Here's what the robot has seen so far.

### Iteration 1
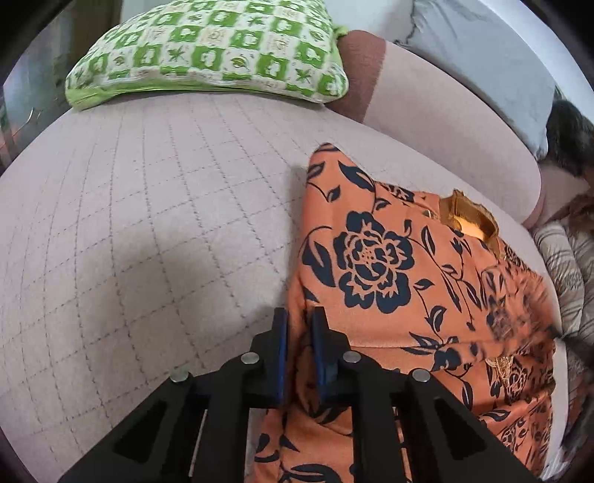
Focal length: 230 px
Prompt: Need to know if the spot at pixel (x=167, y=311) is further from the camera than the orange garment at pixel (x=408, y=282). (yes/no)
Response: no

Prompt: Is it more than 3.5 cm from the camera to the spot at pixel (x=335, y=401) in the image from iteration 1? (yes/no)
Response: yes


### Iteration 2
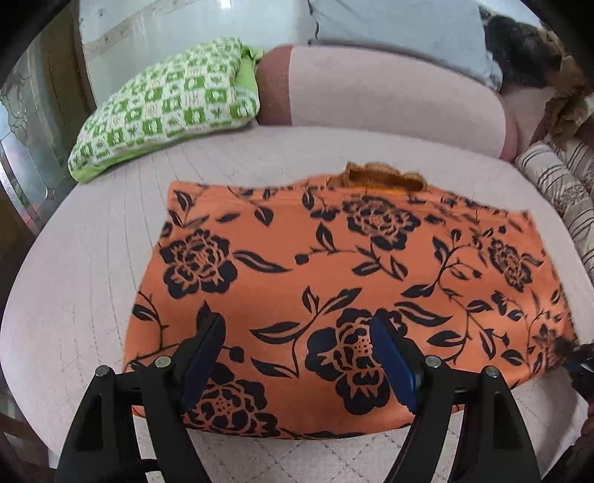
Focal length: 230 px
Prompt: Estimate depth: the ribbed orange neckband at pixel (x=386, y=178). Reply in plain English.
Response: The depth is 25.8 cm.

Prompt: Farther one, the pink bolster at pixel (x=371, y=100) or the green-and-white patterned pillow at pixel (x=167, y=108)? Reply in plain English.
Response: The pink bolster is the more distant one.

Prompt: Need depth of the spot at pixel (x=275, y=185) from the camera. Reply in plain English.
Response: The camera is 30.8 cm from the spot at pixel (x=275, y=185).

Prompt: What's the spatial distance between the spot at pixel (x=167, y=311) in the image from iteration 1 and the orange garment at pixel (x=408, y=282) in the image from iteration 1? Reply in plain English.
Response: Straight line: 15.7 cm.

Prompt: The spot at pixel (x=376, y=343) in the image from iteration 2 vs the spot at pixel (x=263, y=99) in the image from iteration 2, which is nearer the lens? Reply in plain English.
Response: That would be the spot at pixel (x=376, y=343) in the image from iteration 2.


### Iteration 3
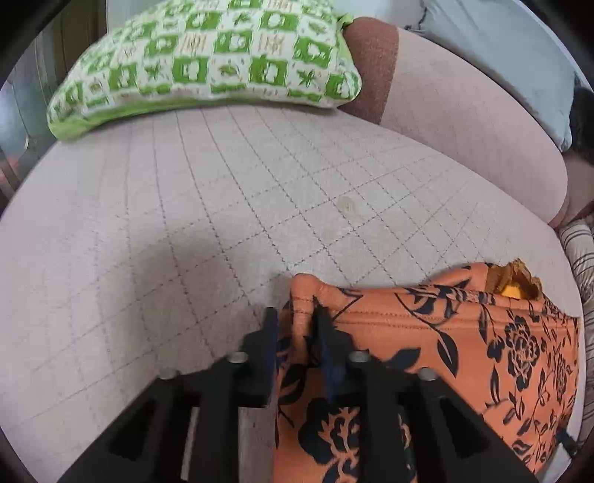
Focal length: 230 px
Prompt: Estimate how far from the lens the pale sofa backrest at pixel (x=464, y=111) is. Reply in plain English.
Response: The camera is 27.4 cm from the pale sofa backrest at pixel (x=464, y=111).


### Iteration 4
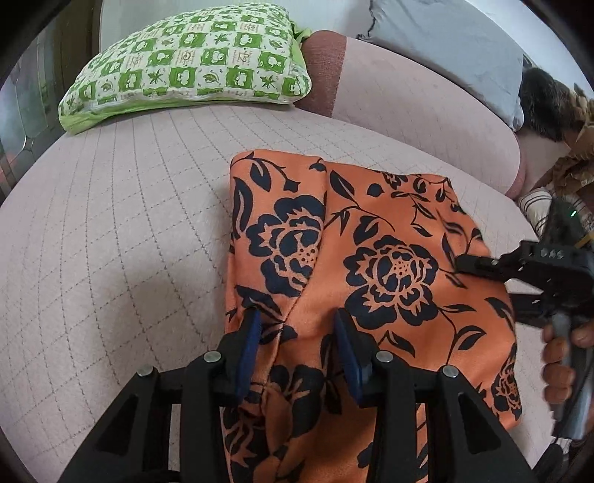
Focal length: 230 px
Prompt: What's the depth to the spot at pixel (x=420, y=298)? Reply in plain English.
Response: About 14.1 cm from the camera.

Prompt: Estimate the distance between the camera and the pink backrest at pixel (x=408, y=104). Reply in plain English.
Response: About 39.3 cm from the camera.


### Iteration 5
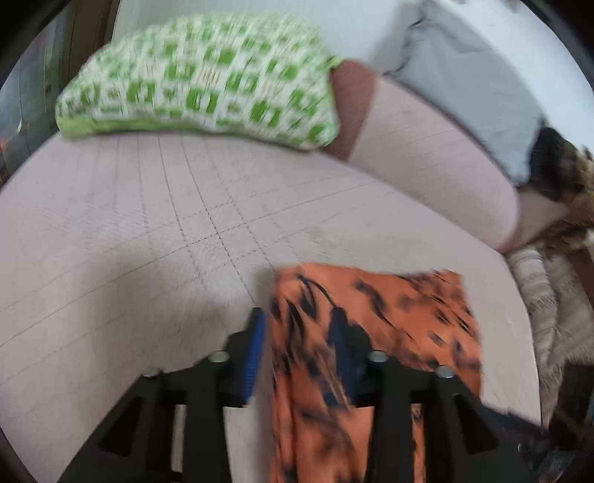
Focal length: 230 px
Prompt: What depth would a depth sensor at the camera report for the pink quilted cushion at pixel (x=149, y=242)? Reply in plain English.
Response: Roughly 19.1 cm.

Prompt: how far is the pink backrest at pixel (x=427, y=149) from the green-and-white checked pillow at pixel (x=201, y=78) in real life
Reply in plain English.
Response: Close to 46.8 cm.

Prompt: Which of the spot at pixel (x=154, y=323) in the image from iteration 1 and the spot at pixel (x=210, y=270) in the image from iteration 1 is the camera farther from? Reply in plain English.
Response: It's the spot at pixel (x=210, y=270) in the image from iteration 1.

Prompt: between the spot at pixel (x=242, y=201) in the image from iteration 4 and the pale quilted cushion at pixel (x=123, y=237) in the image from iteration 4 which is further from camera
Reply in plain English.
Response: That's the pale quilted cushion at pixel (x=123, y=237) in the image from iteration 4.

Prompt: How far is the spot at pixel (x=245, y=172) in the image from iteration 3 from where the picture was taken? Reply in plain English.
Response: Roughly 20.0 cm.

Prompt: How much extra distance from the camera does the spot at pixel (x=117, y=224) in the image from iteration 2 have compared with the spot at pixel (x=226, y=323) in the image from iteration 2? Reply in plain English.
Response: About 12.4 cm further away.

